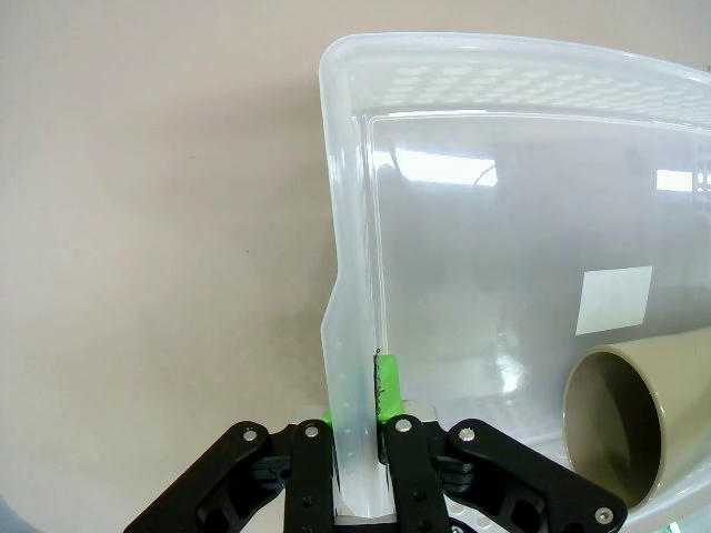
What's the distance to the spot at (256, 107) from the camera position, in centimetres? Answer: 17.0 cm
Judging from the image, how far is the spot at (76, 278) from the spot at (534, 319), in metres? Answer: 0.256 m
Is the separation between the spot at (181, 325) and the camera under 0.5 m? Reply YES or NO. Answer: YES
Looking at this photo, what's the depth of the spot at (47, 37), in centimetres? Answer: 15.5 cm
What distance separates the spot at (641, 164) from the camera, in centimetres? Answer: 16.8 cm
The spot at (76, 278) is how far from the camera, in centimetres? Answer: 19.8 cm
